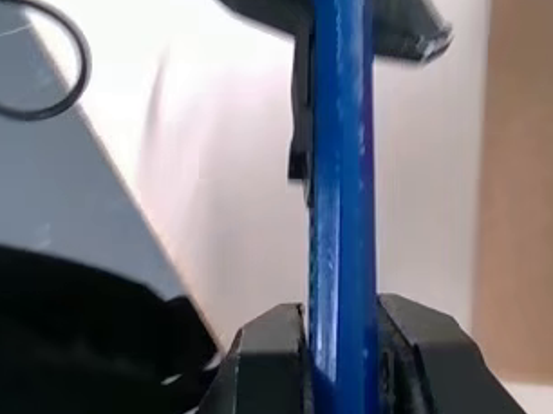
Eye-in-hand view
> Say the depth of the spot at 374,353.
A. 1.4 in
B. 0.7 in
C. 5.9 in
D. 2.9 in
D
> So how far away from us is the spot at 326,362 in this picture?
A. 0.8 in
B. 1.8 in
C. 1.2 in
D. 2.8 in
D
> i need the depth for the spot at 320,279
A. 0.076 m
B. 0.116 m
A
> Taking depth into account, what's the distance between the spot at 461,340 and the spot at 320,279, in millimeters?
16 mm.
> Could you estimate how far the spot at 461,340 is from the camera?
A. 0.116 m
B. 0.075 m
B
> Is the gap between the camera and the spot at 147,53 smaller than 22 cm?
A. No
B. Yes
A
